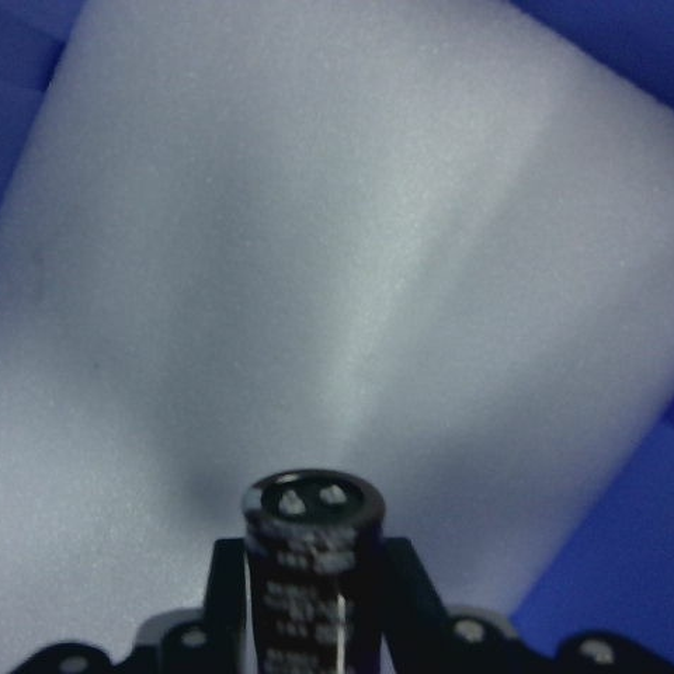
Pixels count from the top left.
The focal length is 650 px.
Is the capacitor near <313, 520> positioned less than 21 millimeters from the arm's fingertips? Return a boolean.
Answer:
False
